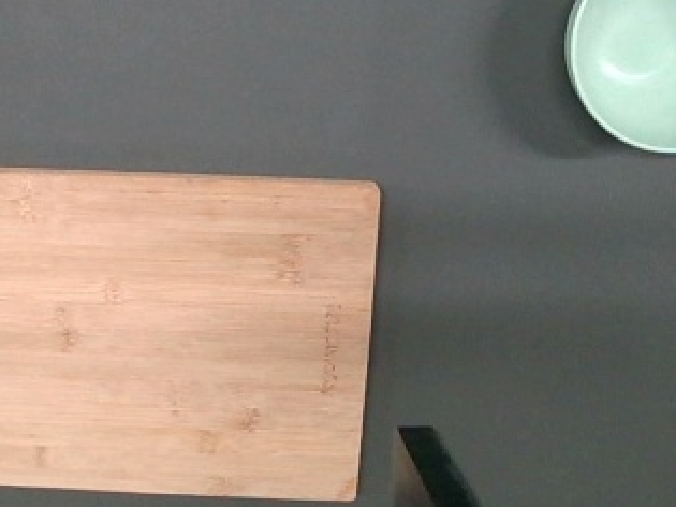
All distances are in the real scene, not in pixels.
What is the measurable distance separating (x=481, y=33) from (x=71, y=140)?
0.283 meters

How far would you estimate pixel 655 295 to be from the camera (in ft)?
2.052

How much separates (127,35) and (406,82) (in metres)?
0.188

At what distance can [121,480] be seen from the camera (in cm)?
61.2

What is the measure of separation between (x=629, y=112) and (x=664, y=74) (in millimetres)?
35

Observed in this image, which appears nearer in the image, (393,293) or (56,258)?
(56,258)

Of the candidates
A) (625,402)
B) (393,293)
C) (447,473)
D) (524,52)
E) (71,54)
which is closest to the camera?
(447,473)

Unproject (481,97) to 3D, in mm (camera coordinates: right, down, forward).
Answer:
(94, -105, 568)

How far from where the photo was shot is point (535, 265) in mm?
609

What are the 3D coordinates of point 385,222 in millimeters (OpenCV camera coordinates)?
(30, -22, 586)

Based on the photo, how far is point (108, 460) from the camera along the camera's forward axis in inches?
23.88

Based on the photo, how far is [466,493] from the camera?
134 mm

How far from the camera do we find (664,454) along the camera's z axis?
664mm

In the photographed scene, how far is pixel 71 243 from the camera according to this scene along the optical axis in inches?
21.78

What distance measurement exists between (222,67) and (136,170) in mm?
92

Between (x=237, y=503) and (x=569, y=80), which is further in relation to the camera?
(x=237, y=503)

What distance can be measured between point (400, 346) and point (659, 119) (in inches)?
8.97

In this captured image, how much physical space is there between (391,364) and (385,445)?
65 mm

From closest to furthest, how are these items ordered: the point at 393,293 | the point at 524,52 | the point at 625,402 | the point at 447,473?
the point at 447,473 → the point at 524,52 → the point at 393,293 → the point at 625,402

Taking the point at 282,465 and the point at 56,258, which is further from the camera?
the point at 282,465

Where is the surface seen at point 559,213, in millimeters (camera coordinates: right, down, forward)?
(148, -29, 599)

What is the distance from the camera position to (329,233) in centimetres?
57.1

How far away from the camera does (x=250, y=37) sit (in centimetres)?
53.7
